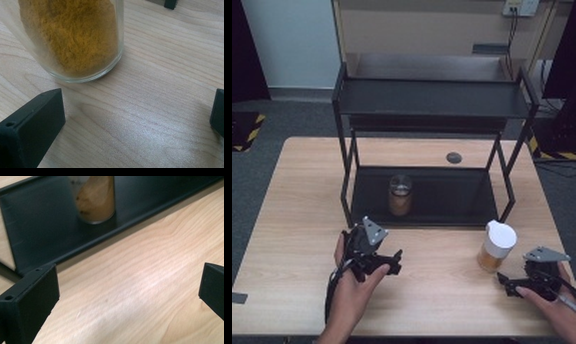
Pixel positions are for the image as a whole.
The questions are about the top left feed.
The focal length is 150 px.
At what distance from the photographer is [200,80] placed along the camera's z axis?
67 mm

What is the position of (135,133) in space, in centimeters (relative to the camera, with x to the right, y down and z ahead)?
(0.9, 1.9, 5.8)

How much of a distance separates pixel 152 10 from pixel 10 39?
8.5cm

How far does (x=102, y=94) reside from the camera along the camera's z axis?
0.067 metres

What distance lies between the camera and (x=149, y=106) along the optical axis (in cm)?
6.3

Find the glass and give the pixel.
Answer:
(77, 38)

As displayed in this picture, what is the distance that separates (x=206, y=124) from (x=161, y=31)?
5.4cm

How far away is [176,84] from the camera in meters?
0.067

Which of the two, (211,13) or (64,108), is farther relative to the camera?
(211,13)

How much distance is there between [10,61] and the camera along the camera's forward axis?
81mm

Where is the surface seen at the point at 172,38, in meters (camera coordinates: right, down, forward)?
(0.033, -0.025, 0.081)

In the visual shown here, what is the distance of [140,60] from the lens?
7.5 cm

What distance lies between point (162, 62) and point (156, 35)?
1.9 centimetres

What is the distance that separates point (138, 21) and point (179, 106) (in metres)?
0.056

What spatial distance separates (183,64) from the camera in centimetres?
7.2

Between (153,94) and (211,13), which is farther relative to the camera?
(211,13)

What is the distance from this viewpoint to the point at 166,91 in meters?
0.066
